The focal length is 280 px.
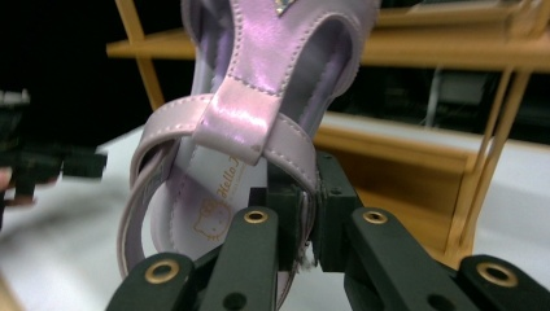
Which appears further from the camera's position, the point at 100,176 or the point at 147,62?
the point at 147,62

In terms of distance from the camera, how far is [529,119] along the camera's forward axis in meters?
0.972

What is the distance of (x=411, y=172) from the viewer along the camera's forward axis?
36.5 centimetres

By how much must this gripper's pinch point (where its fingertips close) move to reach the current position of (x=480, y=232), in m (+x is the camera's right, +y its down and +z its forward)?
(0.196, 0.070, 0.166)

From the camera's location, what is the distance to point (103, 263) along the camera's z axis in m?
0.300

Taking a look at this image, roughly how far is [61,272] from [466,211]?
1.409 ft

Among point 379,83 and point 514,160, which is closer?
point 514,160

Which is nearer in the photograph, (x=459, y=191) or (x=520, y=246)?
(x=520, y=246)

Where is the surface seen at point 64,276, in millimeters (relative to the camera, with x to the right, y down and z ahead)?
(-218, 126, 290)

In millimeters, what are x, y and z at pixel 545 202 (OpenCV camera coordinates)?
(292, 51, 303)

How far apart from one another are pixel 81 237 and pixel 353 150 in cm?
38.1

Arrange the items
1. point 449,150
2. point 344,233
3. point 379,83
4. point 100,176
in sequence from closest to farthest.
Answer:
point 344,233 → point 100,176 → point 449,150 → point 379,83

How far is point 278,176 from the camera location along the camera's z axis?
8.7 cm

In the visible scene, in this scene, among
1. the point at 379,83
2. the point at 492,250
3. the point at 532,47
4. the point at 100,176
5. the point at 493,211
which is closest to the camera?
the point at 532,47

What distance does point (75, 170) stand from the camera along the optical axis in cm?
33.0

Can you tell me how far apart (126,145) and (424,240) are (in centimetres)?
52.4

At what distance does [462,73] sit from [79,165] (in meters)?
1.711

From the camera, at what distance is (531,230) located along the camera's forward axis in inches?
10.80

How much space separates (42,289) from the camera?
0.280m

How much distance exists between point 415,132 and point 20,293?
1.776ft

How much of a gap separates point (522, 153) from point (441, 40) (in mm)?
289

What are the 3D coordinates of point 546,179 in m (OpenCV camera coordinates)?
(0.324, 0.029, 0.334)

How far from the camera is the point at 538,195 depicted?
313 mm

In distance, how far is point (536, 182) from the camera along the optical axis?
0.331 metres

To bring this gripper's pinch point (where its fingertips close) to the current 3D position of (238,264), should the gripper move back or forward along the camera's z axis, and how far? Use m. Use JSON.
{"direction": "back", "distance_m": 0.057}

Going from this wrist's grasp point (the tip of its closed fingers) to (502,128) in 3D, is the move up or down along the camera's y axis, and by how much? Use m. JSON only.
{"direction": "up", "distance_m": 0.025}

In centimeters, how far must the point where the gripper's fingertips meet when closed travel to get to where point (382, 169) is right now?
30.1
